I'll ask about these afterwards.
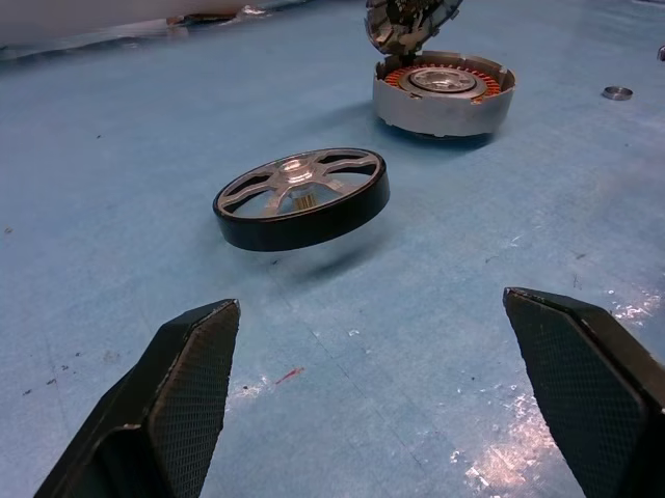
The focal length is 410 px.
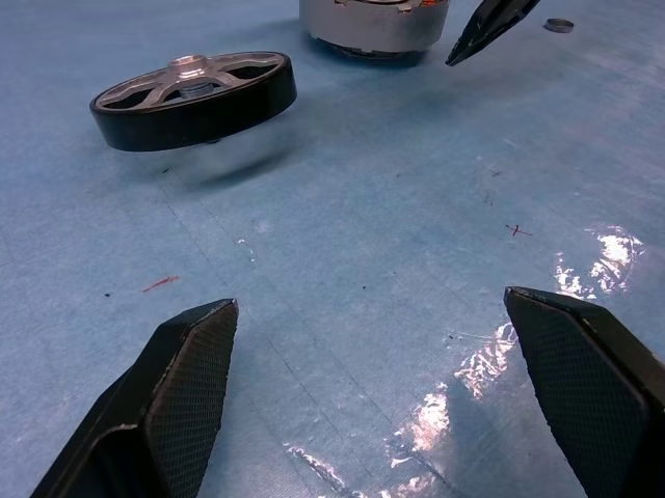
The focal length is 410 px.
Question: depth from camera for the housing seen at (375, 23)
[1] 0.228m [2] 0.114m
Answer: 1

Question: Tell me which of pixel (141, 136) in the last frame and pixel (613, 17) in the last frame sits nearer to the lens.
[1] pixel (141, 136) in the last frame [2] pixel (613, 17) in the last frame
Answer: 1

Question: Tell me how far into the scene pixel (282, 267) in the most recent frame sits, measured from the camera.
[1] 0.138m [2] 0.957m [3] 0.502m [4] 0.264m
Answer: 1

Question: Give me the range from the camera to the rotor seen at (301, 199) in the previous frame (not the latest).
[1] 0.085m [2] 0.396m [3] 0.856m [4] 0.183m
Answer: 4

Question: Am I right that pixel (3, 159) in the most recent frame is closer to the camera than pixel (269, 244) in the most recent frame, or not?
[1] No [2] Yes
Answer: 1

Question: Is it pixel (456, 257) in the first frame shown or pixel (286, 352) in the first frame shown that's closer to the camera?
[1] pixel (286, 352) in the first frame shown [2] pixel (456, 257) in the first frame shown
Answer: 1

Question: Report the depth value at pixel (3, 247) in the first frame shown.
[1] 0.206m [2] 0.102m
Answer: 1

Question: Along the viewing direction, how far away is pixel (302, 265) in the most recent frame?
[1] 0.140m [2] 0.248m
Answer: 1

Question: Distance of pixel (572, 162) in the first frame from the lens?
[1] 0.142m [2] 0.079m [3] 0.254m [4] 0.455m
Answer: 3

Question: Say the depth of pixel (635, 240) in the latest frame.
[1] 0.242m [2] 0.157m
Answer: 2

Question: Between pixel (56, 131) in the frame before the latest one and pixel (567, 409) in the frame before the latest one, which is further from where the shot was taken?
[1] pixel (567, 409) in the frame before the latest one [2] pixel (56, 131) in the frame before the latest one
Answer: 2

